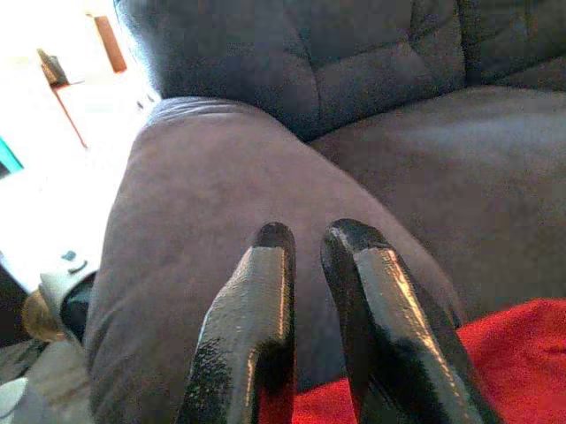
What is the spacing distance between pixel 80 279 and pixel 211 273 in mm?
754

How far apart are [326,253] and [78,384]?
3.354 ft

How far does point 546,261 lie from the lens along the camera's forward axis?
355mm

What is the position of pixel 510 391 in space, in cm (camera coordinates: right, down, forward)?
(13.5, 10.8, 21.1)

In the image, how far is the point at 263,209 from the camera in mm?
266

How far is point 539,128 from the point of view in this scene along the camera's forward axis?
1.701 ft

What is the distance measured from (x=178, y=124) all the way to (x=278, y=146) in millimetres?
164

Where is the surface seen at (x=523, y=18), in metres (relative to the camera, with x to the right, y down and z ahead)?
(0.553, -0.447, 0.816)

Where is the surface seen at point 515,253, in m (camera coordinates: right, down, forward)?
(0.237, 0.044, 0.363)

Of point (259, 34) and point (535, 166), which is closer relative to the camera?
point (535, 166)

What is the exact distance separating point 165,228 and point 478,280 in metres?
0.298

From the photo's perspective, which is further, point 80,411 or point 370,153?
point 80,411

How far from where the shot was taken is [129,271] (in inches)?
9.56

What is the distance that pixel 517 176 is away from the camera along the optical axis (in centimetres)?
43.9

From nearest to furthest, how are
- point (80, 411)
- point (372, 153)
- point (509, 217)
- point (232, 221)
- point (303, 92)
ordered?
point (232, 221) → point (509, 217) → point (372, 153) → point (303, 92) → point (80, 411)

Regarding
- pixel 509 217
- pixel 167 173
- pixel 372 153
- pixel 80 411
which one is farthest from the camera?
pixel 80 411

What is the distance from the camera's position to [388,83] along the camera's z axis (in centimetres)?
72.8

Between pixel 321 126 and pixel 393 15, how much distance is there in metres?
0.271

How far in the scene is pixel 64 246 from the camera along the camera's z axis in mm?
933

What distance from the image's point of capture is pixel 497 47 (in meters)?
0.819

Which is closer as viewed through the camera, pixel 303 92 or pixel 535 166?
pixel 535 166

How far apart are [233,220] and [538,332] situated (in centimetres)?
22.8

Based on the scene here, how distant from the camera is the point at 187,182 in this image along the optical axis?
0.312 meters
